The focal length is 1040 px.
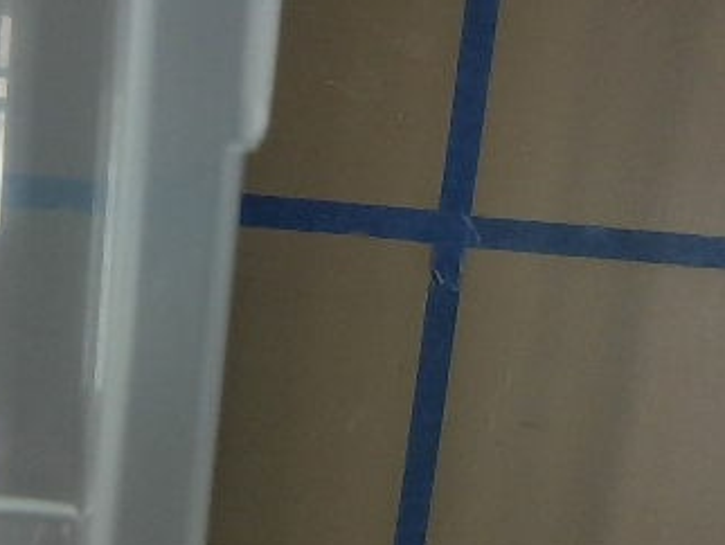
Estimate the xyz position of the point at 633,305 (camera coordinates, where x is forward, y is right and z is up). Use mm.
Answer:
(326, 83, -10)

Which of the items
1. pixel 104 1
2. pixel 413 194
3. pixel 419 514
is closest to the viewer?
pixel 104 1

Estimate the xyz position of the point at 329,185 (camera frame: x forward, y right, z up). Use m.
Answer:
(0.308, -0.010, 0.026)

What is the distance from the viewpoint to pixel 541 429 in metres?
0.334

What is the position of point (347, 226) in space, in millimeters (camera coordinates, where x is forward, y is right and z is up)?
(311, -4, 14)

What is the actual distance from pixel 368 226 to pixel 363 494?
8.7cm

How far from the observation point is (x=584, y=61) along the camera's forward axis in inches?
12.03

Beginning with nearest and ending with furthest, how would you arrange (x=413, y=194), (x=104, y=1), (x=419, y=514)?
(x=104, y=1) → (x=413, y=194) → (x=419, y=514)

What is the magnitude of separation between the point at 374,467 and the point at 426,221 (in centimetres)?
8.1

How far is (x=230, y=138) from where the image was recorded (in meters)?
0.301

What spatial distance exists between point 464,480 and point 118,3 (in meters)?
0.181

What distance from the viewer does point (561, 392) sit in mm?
332

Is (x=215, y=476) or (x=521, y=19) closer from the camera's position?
(x=521, y=19)

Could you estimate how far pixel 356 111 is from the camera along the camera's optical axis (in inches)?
11.93

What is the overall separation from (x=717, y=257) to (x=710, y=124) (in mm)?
41

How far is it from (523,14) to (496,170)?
0.150 ft

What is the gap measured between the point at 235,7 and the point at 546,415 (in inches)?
6.22

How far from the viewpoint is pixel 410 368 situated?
325 mm

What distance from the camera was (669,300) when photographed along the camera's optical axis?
32.7cm

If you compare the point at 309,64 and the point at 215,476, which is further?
the point at 215,476

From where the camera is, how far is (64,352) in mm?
310

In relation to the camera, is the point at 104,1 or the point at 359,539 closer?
the point at 104,1

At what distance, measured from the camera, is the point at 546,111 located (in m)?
0.308
